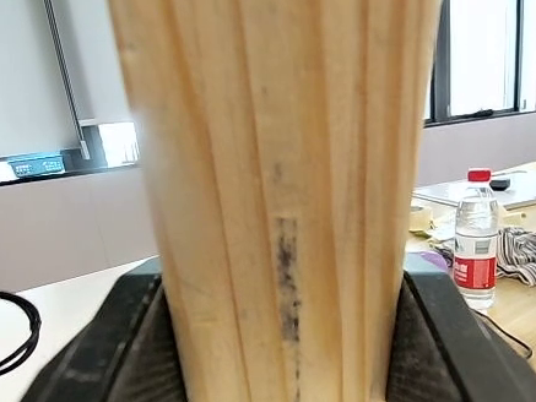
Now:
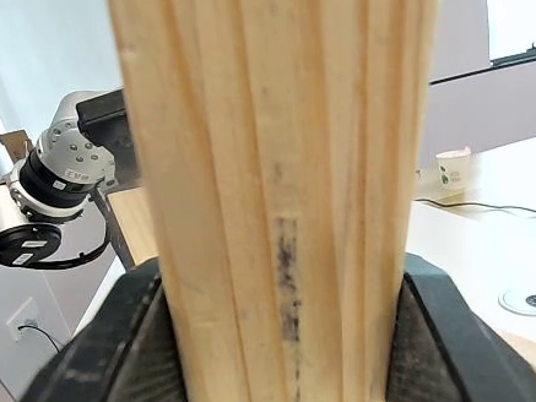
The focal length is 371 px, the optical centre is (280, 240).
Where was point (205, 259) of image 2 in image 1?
moved
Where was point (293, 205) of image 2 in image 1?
moved
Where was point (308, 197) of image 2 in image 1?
moved
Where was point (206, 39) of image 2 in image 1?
moved
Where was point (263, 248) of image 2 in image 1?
moved
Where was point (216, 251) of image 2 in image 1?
moved
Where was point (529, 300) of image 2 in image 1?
hidden
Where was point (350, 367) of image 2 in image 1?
moved
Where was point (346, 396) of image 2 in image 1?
moved
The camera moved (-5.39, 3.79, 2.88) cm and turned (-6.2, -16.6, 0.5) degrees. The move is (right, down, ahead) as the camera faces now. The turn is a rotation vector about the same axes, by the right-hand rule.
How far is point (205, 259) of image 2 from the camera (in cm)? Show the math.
In image 1: it moved, so can't triangulate
Depth by eye ~ 6.2 cm
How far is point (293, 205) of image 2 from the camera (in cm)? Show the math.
In image 1: it moved, so can't triangulate
Depth by eye ~ 5.9 cm
